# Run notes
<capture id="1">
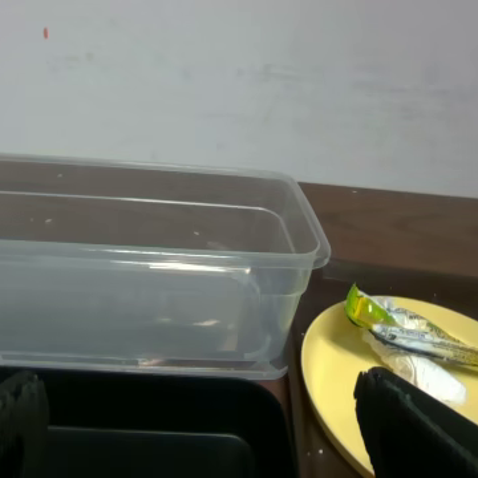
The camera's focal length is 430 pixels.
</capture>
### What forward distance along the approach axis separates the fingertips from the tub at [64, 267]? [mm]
about 153 mm

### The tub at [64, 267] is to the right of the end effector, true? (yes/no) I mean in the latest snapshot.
no

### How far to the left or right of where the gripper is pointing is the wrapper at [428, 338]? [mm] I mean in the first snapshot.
160 mm right

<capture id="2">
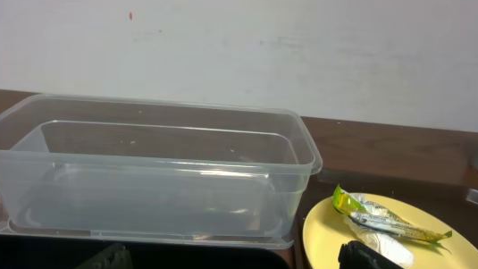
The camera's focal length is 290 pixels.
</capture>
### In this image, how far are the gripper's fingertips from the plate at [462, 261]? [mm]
about 319 mm

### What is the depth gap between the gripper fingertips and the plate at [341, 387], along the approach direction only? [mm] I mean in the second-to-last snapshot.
about 155 mm

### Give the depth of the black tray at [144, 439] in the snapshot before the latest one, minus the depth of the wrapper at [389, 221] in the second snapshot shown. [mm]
-42 mm

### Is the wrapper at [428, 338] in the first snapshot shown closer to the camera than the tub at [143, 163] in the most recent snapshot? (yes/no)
no

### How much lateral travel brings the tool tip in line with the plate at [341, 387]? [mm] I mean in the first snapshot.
101 mm right

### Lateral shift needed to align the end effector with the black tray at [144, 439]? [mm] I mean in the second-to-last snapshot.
32 mm left

